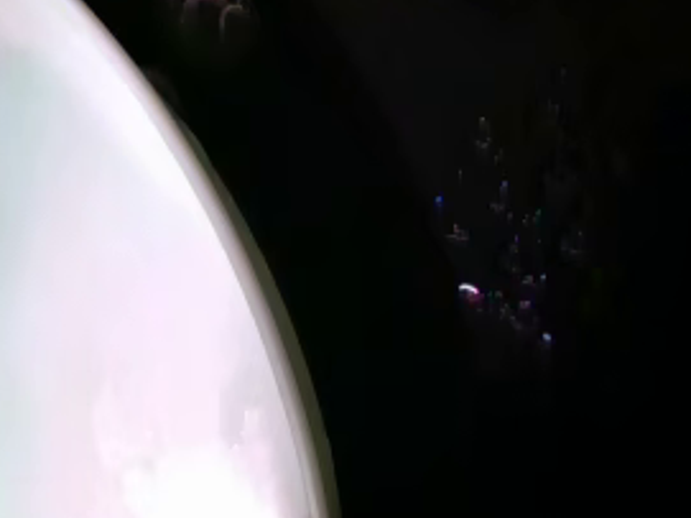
Q: Next, the distance between point (110, 228) and the black tray at (508, 243). I need it in centimetres.
A: 5.1 centimetres
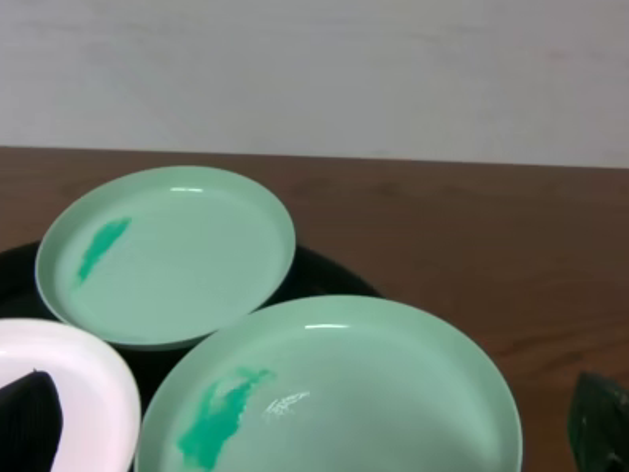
Q: Next, the distance between point (625, 261) and the plates at (169, 255). I need it in centimetres.
A: 37.1 centimetres
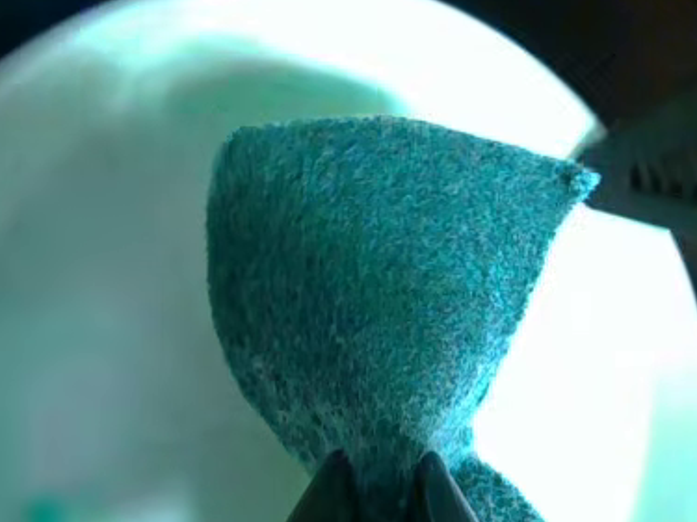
Q: Next, the distance between point (93, 301) and the teal sponge at (376, 279). I need it in centimetres.
A: 6.4 centimetres
